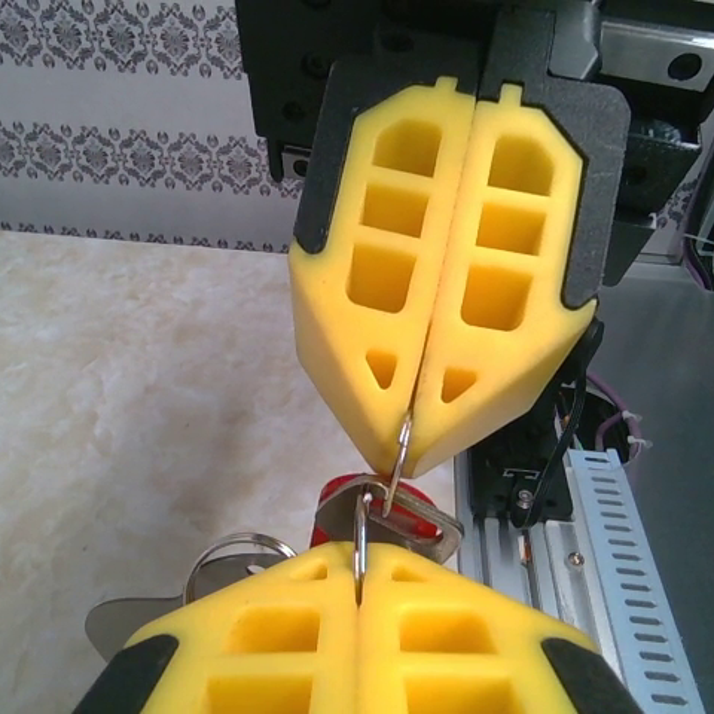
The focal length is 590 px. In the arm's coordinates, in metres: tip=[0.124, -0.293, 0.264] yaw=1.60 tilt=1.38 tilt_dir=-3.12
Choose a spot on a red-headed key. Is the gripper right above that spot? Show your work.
Red-headed key: at (408, 522)
Going straight down, the gripper lands at: (359, 575)
Gap right in the picture ≈ 0.007 m
Gap up in the picture ≈ 0.008 m
Picture right, in the arm's axes = (cos(yaw), sin(yaw)) = (cos(1.60), sin(1.60)) = (-0.029, 1.000)
Picture up, in the arm's axes = (-sin(yaw), cos(yaw)) = (-1.000, -0.029)
Move = gap right · picture right + gap up · picture up = 0.007 · (-0.029, 1.000) + 0.008 · (-1.000, -0.029) = (-0.008, 0.007) m
New position = tip + move = (0.124, -0.293) + (-0.008, 0.007) = (0.116, -0.286) m
Distance to move = √((-0.008)² + 0.007²) = 0.011 m
Lined up (within 0.02 m)? 0.011 < 0.02, so yes
